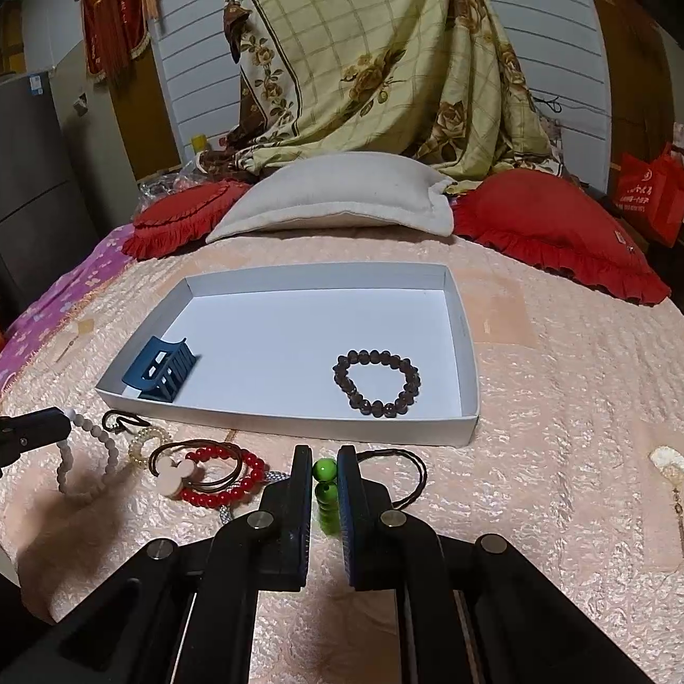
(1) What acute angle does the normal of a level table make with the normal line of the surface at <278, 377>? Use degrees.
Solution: 1 degree
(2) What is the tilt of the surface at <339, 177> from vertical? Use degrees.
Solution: 66 degrees
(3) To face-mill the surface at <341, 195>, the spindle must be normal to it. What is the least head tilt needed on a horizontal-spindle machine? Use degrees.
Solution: 43 degrees
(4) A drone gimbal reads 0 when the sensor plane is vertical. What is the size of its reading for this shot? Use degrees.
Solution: 40 degrees
